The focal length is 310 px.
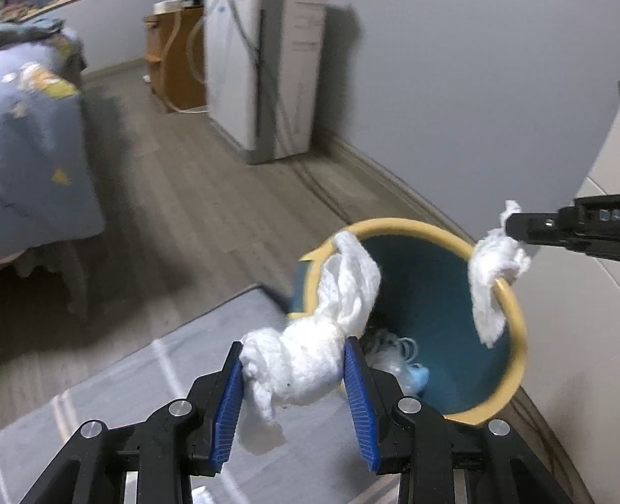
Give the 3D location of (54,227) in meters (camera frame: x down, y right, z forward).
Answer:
(-0.049, -0.416, 0.373)

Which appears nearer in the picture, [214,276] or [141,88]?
[214,276]

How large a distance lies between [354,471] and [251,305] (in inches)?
7.44

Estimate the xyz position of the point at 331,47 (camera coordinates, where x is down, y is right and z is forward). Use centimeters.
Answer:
(-64.0, 7.5, 80.4)

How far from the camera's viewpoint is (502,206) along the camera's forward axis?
58.5cm

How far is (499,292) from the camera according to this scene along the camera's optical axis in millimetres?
326

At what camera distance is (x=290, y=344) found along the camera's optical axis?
0.381 ft

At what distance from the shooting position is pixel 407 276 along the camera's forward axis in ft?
1.393

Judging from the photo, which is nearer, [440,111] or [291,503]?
[291,503]

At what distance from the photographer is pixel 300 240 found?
719mm

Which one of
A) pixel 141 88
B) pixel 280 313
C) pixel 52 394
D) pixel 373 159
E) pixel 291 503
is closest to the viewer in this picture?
pixel 291 503

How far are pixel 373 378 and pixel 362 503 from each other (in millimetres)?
186

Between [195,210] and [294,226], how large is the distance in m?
0.262

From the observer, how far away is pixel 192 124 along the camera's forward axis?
1.137 metres

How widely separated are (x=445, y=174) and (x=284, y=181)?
1.486ft

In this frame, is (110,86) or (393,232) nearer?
(393,232)

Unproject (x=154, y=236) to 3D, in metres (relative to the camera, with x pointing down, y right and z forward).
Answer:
(-0.042, -0.374, 0.675)

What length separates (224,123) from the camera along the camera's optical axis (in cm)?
97.8

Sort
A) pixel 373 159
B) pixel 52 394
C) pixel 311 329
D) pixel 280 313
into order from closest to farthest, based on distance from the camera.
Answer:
pixel 311 329
pixel 280 313
pixel 52 394
pixel 373 159

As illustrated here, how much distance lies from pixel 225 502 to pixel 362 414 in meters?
0.195

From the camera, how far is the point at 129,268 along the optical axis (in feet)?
1.962

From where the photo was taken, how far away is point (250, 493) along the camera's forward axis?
0.602 feet

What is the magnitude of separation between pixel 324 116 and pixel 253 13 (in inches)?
17.75
